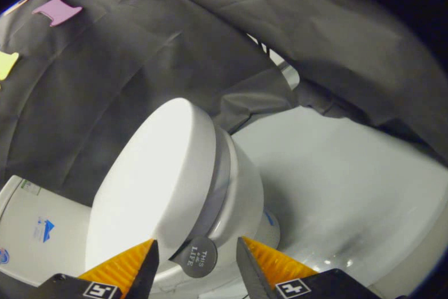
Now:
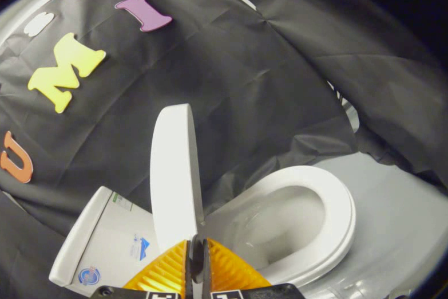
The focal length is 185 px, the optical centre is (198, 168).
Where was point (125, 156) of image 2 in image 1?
[50, 145]
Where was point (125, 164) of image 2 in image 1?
[51, 152]
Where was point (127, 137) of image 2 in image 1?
[47, 125]
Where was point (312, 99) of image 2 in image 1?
[232, 55]
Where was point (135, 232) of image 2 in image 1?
[40, 215]
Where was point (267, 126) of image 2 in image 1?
[186, 90]
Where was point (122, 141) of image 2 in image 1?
[44, 131]
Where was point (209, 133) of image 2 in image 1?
[123, 107]
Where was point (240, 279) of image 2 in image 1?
on the gripper
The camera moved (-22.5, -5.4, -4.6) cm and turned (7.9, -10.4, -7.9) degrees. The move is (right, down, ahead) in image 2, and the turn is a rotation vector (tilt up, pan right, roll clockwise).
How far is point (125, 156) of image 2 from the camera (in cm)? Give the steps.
Same point in image 1: (50, 145)
Lens distortion: too large to triangulate
Depth ≈ 89.3 cm
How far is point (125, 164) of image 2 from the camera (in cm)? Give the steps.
Same point in image 1: (51, 152)
Lens distortion: too large to triangulate
Depth ≈ 91.2 cm
